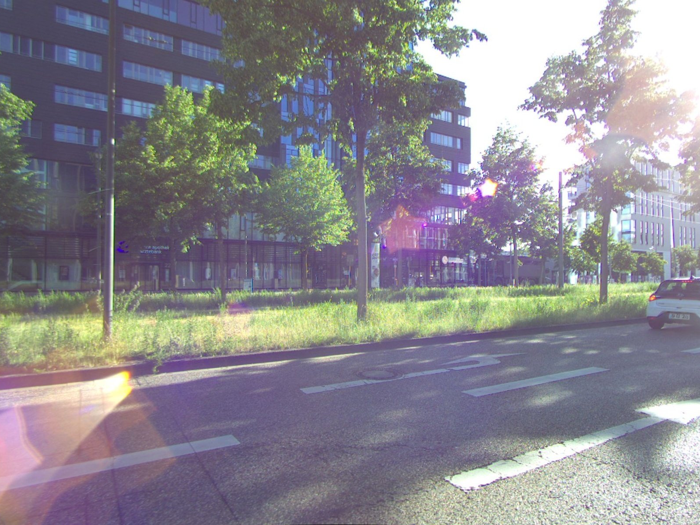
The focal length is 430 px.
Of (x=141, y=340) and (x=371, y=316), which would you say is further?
(x=371, y=316)

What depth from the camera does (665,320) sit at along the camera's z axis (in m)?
11.9

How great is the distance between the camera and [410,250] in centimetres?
5687

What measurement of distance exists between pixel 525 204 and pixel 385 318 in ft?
74.6

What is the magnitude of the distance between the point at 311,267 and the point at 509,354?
42.3m

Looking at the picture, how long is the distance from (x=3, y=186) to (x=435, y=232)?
48.6 meters

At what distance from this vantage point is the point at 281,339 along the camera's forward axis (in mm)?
8015

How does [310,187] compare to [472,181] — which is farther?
[310,187]

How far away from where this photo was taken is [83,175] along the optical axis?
37734 millimetres

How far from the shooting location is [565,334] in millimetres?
10656

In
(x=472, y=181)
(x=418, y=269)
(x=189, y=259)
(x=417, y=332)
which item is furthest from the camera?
(x=418, y=269)

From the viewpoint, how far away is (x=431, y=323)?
10.2 m

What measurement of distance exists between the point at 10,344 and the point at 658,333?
13386 mm

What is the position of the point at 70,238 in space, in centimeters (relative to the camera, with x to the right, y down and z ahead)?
(-2448, -199, 3716)

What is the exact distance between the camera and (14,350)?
241 inches

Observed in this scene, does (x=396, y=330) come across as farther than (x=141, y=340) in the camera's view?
Yes

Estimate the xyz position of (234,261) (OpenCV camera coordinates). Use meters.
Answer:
(-12.15, -0.04, 45.10)

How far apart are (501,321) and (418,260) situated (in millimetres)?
47468

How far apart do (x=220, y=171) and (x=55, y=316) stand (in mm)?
8791

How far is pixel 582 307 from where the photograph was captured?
13.1m

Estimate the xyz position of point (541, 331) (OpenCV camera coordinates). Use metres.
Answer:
(4.84, 1.69, 10.99)

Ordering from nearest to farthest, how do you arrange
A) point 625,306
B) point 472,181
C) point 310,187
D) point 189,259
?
1. point 625,306
2. point 472,181
3. point 310,187
4. point 189,259

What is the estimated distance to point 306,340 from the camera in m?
7.99
